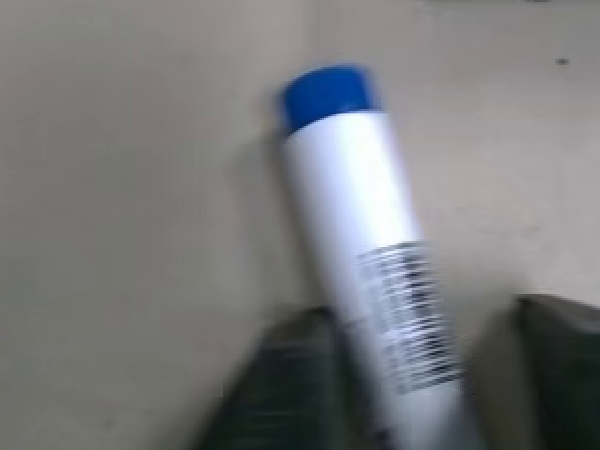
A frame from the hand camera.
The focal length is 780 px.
camera range to the blue-capped marker at (381,287) - 0.100m.
camera range to the point at (184,72) - 0.121m.
camera range to the point at (261,261) - 0.113m.
camera range to the point at (419,261) - 0.103m.
camera range to the point at (287,156) - 0.114m.
camera range to the point at (200,253) - 0.114m.
the point at (251,441) depth estimate - 0.074m.
